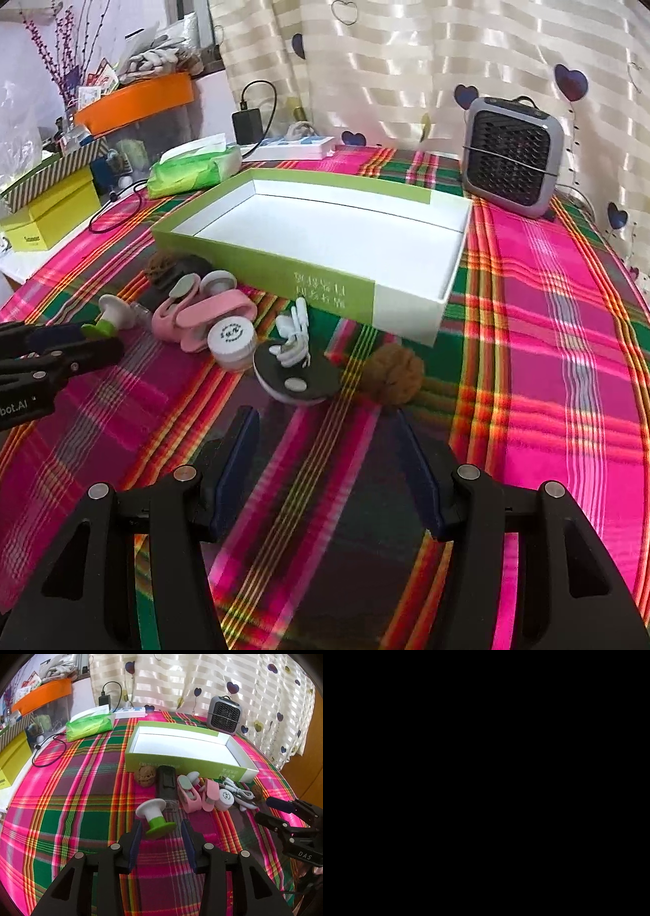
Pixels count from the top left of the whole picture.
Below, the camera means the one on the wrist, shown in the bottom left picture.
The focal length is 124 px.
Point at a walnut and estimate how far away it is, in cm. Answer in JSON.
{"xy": [145, 776], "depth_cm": 15.5}
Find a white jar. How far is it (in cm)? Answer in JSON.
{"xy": [226, 797], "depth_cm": 15.2}
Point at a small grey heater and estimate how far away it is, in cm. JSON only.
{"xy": [224, 714], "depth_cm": 32.1}
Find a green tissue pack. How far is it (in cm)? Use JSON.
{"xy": [89, 724], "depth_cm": 25.1}
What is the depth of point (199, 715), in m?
0.496
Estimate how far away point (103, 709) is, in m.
0.260
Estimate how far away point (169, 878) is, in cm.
10.0
